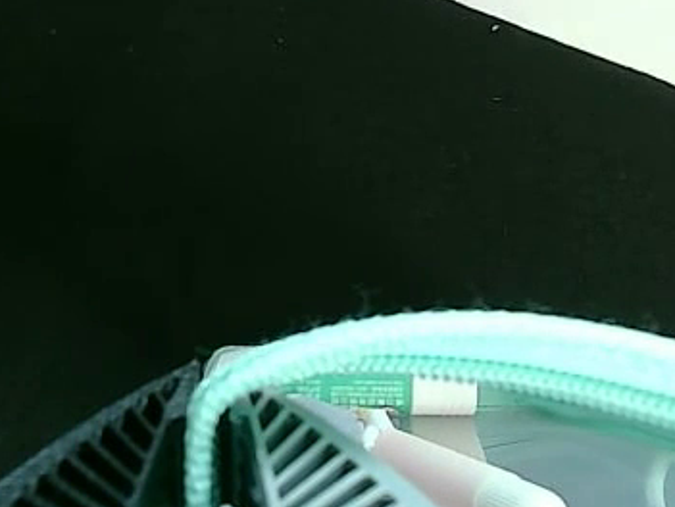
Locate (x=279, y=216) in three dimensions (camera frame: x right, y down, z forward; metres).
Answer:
(-0.019, -0.013, 0.292)

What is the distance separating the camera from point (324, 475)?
0.109 m

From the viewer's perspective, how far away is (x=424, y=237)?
30.4 centimetres

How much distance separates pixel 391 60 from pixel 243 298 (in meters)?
0.105

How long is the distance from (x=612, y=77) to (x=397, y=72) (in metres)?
0.086

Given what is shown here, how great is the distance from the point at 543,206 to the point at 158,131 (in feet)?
0.456

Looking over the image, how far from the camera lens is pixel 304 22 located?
31.4 cm

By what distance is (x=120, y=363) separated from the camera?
0.866 ft

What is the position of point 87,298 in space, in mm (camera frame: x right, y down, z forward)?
(-78, 14, 267)

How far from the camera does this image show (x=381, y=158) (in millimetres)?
308

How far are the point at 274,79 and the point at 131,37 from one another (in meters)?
0.051

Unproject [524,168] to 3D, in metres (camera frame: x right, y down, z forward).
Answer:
(0.067, -0.031, 0.323)

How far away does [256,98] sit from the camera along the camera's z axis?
30.1 cm

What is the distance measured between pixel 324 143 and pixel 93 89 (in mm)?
80

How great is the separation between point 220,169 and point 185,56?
0.140 ft

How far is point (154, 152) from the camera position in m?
0.286

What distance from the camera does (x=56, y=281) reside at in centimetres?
26.6

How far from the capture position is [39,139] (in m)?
0.276
